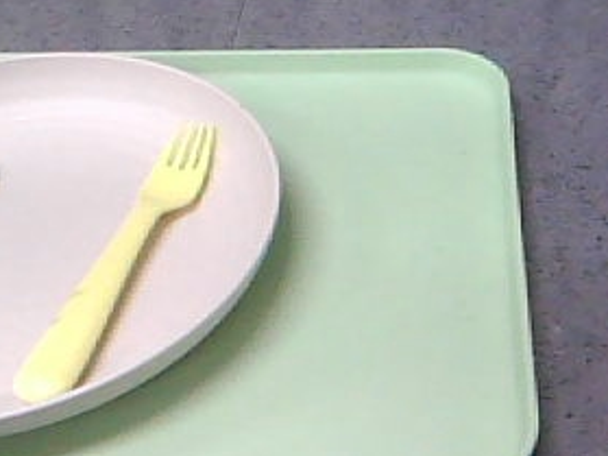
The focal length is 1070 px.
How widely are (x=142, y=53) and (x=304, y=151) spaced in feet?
0.381

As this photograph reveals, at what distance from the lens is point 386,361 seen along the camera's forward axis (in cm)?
39.0

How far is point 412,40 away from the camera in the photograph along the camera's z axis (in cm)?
56.3

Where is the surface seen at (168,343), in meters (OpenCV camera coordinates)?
(-0.046, 0.040, 0.366)

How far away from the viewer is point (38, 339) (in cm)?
40.7

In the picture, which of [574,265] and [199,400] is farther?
[574,265]

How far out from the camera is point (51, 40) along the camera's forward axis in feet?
1.943

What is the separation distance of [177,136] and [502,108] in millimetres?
148

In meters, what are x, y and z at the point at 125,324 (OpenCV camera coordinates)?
(-0.069, 0.037, 0.413)

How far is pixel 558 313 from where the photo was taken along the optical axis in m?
0.405

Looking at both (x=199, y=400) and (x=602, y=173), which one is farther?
(x=602, y=173)

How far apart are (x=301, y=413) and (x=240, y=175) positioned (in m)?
0.121

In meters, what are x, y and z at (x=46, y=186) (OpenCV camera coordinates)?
(-0.114, -0.018, 0.478)

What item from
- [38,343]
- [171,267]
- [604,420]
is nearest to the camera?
[604,420]

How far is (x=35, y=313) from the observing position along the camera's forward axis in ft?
1.376

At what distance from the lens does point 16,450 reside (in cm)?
37.2

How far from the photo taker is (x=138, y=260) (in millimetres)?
439

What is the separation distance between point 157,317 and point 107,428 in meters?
0.054

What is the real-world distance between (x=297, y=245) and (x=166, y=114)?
99 millimetres

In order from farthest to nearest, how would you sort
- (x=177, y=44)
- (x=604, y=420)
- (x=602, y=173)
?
(x=177, y=44), (x=602, y=173), (x=604, y=420)

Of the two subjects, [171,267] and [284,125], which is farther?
[284,125]

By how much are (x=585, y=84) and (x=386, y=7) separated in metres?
0.125

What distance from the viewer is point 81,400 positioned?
354 mm
